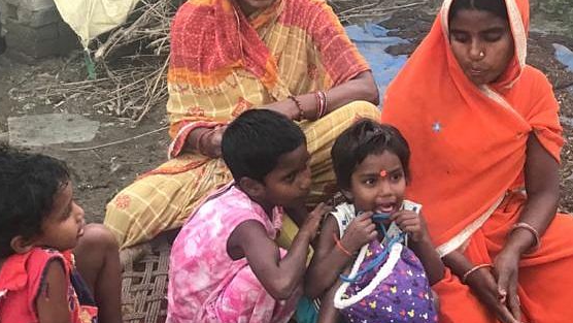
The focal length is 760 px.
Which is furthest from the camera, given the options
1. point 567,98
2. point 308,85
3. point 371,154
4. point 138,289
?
point 567,98

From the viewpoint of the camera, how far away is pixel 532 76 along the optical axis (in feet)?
7.38

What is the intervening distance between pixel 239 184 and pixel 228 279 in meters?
0.30

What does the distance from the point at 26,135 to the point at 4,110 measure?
486mm

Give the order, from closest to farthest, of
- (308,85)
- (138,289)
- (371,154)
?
1. (371,154)
2. (138,289)
3. (308,85)

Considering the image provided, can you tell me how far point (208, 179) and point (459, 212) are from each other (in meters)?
0.96

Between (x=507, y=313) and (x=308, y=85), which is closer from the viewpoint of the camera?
(x=507, y=313)

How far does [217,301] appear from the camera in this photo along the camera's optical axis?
2.29 metres

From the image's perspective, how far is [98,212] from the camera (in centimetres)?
380

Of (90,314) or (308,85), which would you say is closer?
(90,314)

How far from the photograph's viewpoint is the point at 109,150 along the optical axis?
4512 mm

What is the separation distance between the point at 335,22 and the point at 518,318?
1.43 m

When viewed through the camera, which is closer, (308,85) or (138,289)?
(138,289)

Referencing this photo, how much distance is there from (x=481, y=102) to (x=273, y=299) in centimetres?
85

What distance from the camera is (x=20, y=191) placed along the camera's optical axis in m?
1.75

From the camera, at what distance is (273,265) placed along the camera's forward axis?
2050 mm

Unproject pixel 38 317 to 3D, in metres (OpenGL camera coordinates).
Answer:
(-0.59, -0.37, -1.83)

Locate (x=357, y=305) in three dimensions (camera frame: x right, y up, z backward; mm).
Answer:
(190, -389, -2012)

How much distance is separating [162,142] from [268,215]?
241 centimetres

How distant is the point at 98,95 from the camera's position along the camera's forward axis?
205 inches

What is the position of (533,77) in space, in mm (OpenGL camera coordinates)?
(743, 251, -2249)

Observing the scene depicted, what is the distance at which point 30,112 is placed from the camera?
5035 millimetres

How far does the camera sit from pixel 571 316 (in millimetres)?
2171
